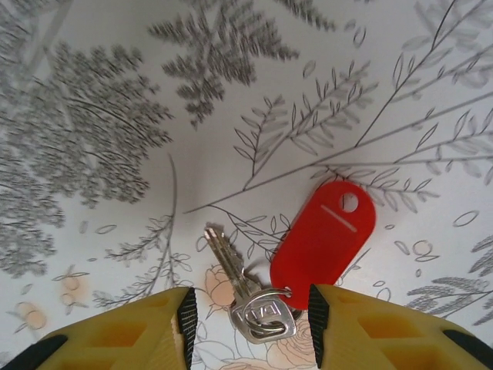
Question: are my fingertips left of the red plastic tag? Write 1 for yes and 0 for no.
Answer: 1

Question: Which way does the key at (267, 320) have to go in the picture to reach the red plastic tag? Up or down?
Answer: Up.

